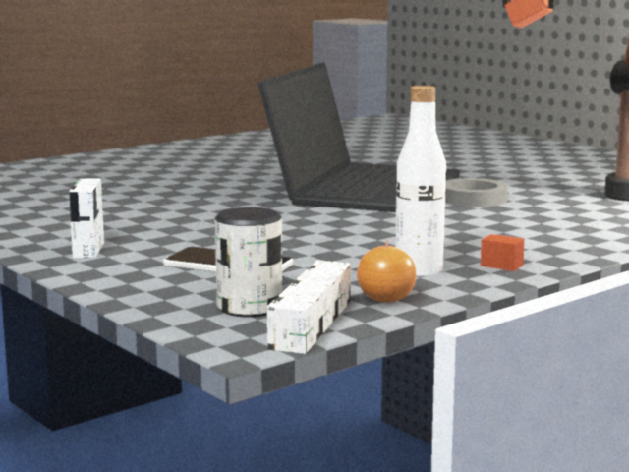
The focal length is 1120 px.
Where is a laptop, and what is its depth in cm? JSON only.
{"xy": [322, 147], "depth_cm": 193.8}
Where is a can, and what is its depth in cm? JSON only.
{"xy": [248, 260], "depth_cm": 122.6}
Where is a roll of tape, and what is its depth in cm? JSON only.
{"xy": [475, 192], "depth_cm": 175.9}
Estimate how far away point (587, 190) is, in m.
1.883
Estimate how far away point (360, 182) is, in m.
1.882
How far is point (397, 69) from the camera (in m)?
2.680
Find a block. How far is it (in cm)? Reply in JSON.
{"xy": [526, 11], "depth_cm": 154.2}
